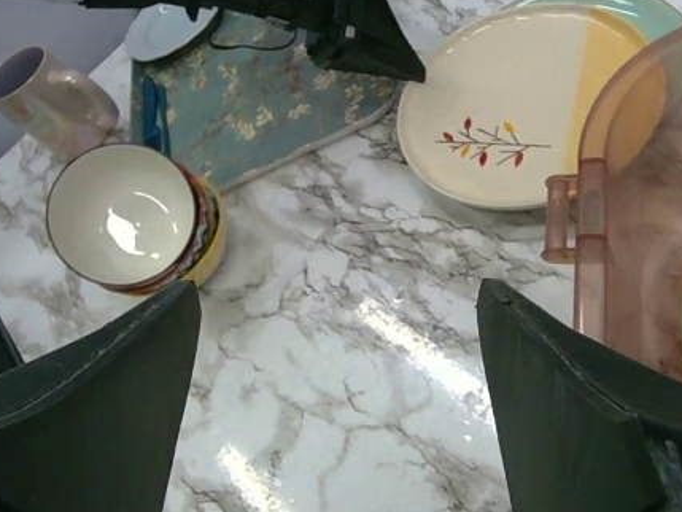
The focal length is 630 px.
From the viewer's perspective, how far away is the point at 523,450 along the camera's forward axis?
10.9cm

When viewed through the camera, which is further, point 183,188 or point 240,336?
point 240,336

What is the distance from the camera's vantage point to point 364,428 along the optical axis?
44.9cm

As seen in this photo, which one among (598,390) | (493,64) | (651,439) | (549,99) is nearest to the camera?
(651,439)

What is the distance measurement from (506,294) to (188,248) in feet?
1.291

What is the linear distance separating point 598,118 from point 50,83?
589 mm

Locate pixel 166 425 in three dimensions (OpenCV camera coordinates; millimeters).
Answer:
(-34, 33, 127)

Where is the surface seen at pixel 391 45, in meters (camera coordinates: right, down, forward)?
(0.043, -0.179, 0.519)

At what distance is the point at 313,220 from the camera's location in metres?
0.561

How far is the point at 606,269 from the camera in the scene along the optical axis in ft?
0.885

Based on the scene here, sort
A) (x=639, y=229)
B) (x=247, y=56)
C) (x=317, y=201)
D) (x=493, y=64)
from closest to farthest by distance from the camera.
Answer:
1. (x=639, y=229)
2. (x=493, y=64)
3. (x=317, y=201)
4. (x=247, y=56)

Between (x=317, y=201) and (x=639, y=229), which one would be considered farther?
(x=317, y=201)

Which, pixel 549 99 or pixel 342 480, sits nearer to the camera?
pixel 342 480

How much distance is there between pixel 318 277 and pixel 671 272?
0.268 m

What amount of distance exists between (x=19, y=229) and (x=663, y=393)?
0.781 metres

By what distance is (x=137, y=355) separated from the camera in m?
0.111

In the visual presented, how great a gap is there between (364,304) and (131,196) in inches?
8.02

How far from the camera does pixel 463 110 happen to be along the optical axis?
20.11 inches

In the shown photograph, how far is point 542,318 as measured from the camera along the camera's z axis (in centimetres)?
11.4

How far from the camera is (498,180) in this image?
468 millimetres

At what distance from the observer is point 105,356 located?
0.100 m

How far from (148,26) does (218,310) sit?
463 millimetres

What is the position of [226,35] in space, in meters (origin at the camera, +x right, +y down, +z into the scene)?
(-0.141, -0.271, 0.754)
